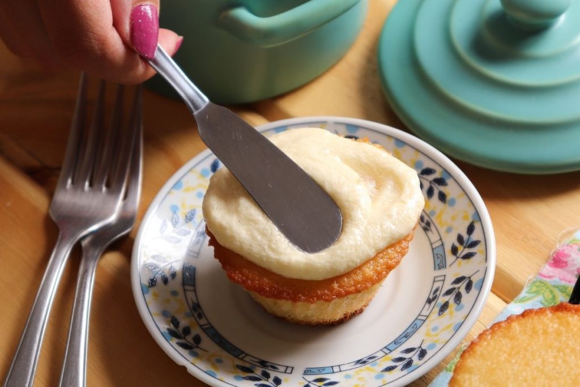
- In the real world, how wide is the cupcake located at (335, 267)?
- 2.7in
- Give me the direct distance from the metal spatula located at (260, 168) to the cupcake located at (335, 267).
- 1.7in
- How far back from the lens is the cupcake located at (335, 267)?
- 11.5in
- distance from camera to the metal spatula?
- 12.1in
